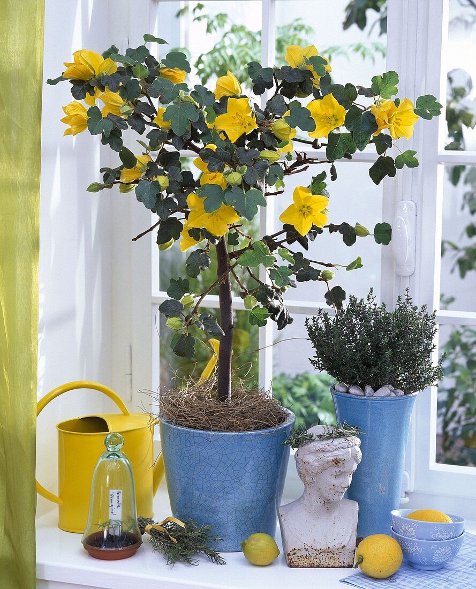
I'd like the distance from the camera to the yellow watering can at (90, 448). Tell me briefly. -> Close to 1.80 m.
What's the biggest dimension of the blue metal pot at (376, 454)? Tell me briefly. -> Roughly 0.21 m.
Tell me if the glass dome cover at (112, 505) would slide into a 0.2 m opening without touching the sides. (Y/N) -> Y.
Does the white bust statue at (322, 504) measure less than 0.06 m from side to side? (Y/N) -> N.
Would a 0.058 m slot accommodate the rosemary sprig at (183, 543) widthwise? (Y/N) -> N.
